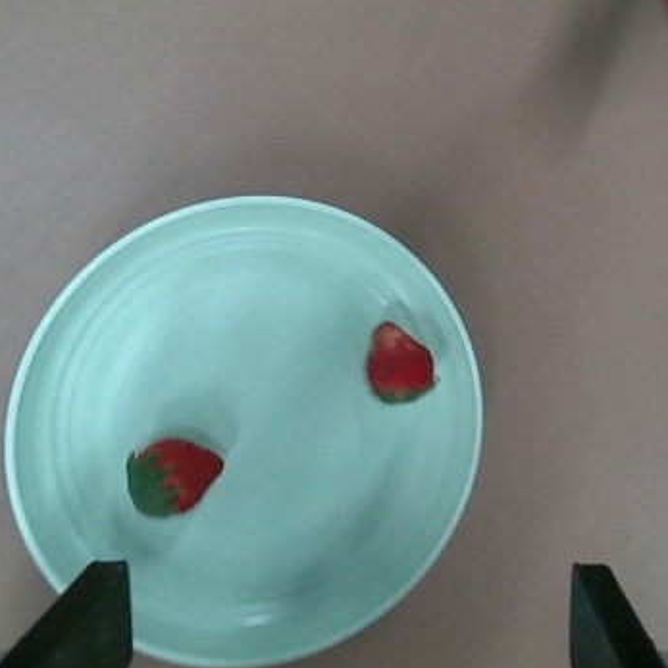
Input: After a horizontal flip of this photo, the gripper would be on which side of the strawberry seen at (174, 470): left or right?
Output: Left
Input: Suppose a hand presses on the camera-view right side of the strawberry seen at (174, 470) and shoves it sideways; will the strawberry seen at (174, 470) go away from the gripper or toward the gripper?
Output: Away from the gripper
